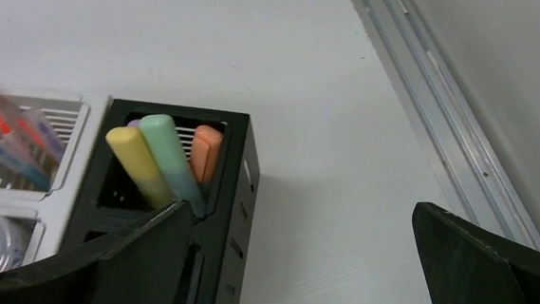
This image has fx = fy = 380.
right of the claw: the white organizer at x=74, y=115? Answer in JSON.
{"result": false}
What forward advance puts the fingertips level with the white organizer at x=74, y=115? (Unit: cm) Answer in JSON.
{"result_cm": 14}
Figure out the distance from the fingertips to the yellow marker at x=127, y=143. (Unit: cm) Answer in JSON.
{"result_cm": 16}
